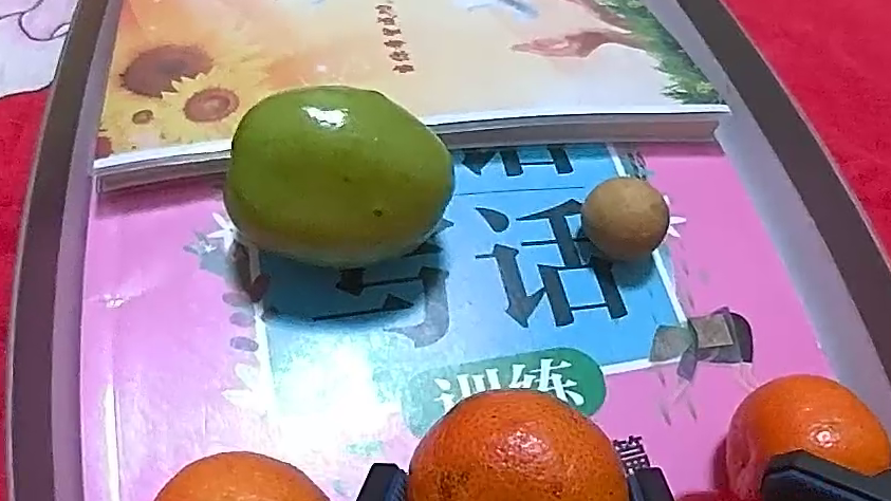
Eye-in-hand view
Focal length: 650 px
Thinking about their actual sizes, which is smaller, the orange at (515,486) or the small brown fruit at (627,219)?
The small brown fruit
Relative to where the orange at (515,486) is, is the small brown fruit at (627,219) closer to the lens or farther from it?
Farther
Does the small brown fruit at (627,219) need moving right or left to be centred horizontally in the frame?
Left
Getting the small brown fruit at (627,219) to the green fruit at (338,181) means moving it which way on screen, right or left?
Left
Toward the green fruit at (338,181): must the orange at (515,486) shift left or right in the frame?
Left
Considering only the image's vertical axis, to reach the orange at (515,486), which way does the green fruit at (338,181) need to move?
Down
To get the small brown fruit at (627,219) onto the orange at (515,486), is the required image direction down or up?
Down
